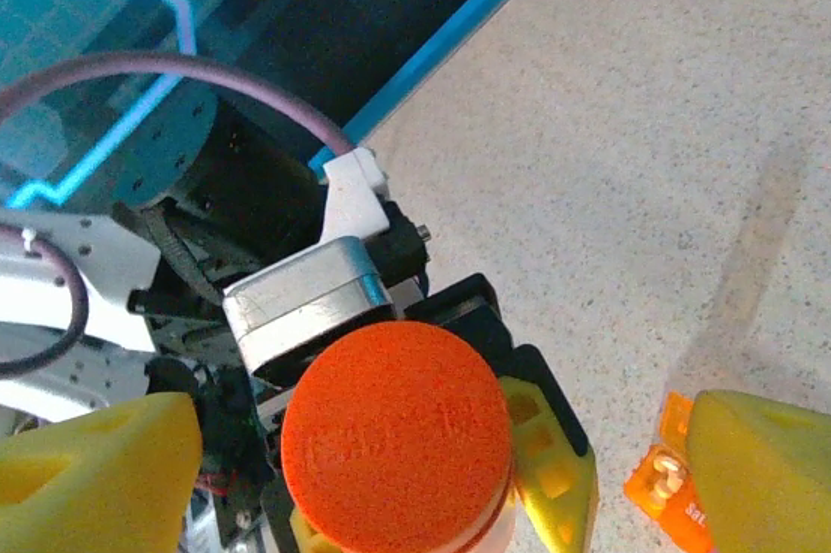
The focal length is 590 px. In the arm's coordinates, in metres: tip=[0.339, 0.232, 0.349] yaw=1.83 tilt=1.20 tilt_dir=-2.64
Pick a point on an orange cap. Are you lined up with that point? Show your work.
Orange cap: pixel (395, 438)
Going straight down, the gripper lands: below the picture
Offset right in the picture ≈ -0.025 m
Offset up in the picture ≈ 0.007 m
Picture right, in the arm's axes = (cos(yaw), sin(yaw)) = (cos(1.83), sin(1.83)) = (-0.256, 0.967)
Picture up, in the arm's axes = (-sin(yaw), cos(yaw)) = (-0.967, -0.256)
Move = offset right × picture right + offset up × picture up = -0.025 × (-0.256, 0.967) + 0.007 × (-0.967, -0.256) = (0.000, -0.026) m
New position = tip + move = (0.339, 0.232) + (0.000, -0.026) = (0.339, 0.206) m
Length of the move = √(0.000² + (-0.026)²) = 0.026 m
Lined up (within 0.02 m)? 0.026 ≥ 0.02, so no
